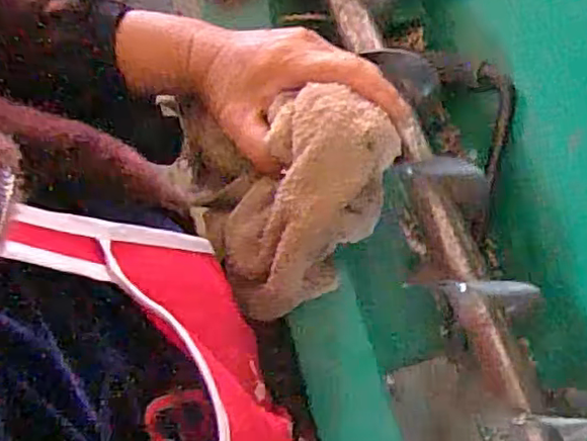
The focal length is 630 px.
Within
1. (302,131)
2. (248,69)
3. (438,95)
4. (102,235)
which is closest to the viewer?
(102,235)

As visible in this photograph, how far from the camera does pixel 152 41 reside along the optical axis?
419 millimetres

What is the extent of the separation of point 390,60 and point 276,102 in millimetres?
87

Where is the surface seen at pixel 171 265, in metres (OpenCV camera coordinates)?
(-0.061, 0.023, 0.324)

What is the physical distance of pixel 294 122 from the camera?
35.4 centimetres

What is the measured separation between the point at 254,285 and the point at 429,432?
145 millimetres

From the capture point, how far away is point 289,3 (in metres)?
0.475

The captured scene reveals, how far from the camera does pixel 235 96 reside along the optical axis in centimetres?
38.8

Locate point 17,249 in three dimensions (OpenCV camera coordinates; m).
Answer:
(-0.101, 0.011, 0.239)

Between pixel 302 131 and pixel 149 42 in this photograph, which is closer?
pixel 302 131

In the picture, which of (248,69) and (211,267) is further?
(248,69)

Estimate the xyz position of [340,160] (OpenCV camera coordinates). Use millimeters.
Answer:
(25, -32, 331)

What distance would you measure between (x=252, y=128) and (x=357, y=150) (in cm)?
7.7

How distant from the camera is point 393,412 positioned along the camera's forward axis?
1.336 feet

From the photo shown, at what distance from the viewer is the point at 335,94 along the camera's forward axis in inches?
13.65

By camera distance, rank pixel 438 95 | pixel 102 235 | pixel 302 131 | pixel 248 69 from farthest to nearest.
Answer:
pixel 438 95, pixel 248 69, pixel 302 131, pixel 102 235

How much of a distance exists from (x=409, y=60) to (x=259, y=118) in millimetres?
109

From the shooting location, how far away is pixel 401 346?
0.413 m

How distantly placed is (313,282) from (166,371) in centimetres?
15.0

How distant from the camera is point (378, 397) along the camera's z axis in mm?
410

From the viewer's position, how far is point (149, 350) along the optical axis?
273 millimetres

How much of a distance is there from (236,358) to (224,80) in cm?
17.0
